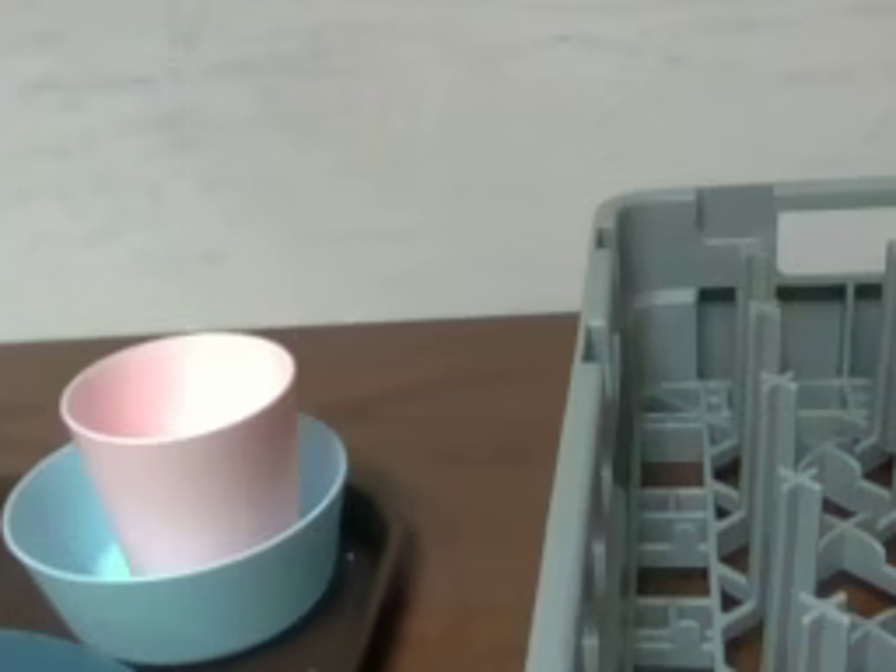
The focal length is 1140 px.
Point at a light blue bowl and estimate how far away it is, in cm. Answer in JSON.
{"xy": [173, 617], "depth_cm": 36.0}
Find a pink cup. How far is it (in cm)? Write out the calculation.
Location: (229, 460)
Endpoints: (94, 487), (296, 406)
Apparent size = sqrt((296 - 94)^2 + (487 - 406)^2) = 218 px
True size: about 6.8 cm
Depth = focal length * true size / apparent size = 1140 * 6.8 / 218 = 35.6 cm
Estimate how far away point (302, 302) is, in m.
0.626
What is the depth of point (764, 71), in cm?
54.3
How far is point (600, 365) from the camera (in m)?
0.325
